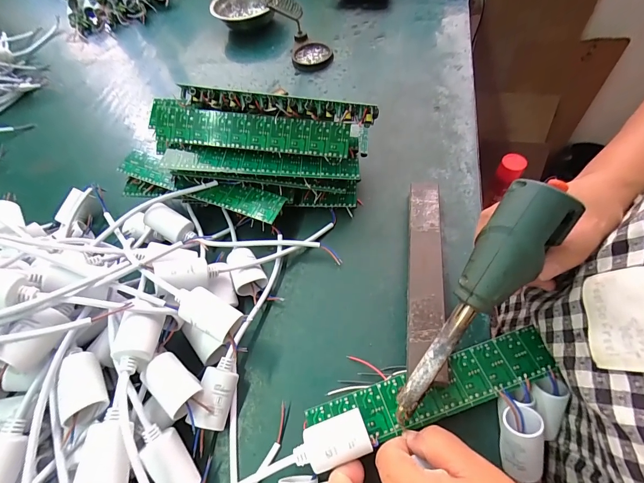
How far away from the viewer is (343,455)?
8.87 inches

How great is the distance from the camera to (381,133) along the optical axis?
42.8 cm

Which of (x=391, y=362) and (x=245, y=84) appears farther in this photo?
(x=245, y=84)

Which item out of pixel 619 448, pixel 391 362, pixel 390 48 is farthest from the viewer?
pixel 390 48

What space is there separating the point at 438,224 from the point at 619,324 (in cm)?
16.6

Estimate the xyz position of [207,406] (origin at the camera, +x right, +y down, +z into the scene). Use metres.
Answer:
(-0.090, 0.130, 0.261)

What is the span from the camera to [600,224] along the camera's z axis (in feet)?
0.745

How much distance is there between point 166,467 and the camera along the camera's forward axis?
23.7cm

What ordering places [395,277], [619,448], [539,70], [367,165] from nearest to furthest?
[619,448] < [395,277] < [367,165] < [539,70]

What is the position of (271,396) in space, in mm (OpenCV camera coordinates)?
(-44, 133, 285)

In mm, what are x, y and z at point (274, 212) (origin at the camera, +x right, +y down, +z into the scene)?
(-49, -31, 348)

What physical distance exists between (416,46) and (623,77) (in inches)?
28.81

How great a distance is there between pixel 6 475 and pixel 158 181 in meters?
0.271

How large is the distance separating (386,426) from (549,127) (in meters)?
1.037

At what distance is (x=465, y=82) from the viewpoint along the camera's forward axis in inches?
18.23

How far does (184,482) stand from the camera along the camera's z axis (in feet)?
0.780

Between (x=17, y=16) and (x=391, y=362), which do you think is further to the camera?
(x=17, y=16)

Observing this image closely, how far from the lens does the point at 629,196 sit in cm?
24.8

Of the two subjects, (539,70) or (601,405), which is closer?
(601,405)

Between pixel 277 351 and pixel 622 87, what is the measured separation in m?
1.129

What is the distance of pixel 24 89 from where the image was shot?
1.858 feet

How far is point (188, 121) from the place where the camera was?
0.352 meters

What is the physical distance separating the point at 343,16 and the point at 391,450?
2.085 feet
